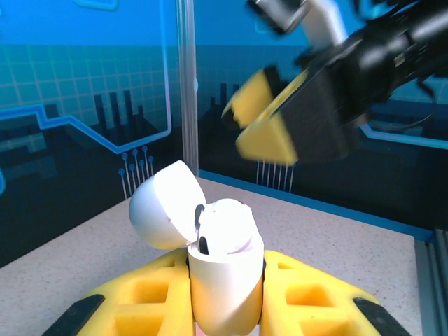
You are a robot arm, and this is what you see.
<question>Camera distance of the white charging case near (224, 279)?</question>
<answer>3 inches.</answer>
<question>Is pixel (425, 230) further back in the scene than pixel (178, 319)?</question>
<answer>Yes.</answer>
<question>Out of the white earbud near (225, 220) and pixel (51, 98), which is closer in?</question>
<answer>The white earbud near (225, 220).</answer>
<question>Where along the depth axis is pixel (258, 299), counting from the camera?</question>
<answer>3 inches.</answer>
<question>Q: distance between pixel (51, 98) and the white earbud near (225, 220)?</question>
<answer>24 inches.</answer>
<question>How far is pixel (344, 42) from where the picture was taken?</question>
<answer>7 inches.</answer>
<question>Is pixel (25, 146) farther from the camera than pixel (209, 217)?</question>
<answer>Yes.</answer>
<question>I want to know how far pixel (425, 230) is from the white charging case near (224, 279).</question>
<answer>31 inches.</answer>
